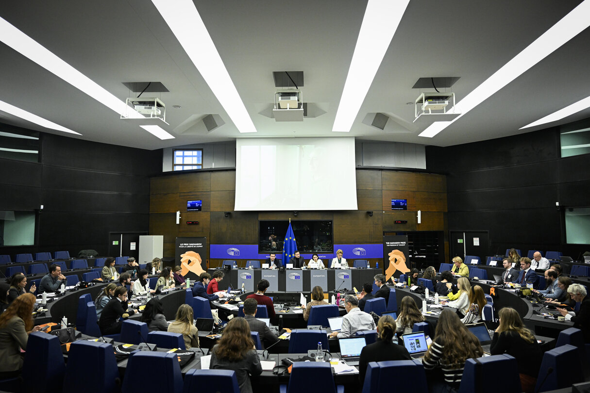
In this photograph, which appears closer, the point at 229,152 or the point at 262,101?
the point at 262,101

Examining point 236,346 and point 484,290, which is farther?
point 484,290

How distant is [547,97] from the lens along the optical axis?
27.9 feet

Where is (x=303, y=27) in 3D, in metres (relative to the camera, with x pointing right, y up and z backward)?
(0.14, 2.82, -5.66)

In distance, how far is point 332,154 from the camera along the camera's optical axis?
12.9m

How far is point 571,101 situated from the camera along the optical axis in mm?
8797

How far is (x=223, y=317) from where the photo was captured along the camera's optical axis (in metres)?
6.57

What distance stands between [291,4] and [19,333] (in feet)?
17.3

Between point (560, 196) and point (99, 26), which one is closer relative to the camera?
point (99, 26)

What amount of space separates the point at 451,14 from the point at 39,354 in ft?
22.2

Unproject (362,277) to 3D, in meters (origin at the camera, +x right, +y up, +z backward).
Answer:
(2.05, -2.45, -10.30)

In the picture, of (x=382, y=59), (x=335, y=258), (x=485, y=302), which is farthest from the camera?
(x=335, y=258)

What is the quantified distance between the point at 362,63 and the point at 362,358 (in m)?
5.84

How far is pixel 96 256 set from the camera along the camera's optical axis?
12.1 metres

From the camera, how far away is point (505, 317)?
336 cm

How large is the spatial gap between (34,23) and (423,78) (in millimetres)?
7382

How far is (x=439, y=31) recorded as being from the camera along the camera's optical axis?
5691 millimetres

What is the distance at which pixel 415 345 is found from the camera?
3676mm

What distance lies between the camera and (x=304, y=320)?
574 cm

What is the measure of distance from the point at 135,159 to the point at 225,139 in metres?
4.09

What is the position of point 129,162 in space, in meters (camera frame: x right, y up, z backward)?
(-6.82, 1.39, -13.98)

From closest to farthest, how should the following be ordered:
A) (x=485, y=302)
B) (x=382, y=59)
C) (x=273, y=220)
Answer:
(x=485, y=302), (x=382, y=59), (x=273, y=220)

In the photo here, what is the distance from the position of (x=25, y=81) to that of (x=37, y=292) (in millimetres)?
4666
